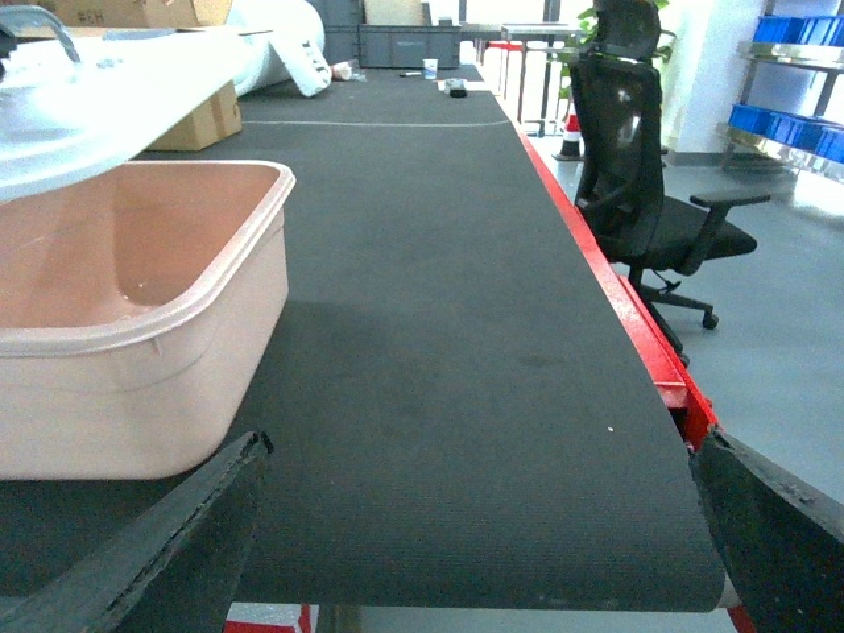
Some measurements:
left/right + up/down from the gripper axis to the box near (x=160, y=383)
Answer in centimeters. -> 16.9 to the left; 11.1 down
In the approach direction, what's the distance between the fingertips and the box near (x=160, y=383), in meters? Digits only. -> 0.170
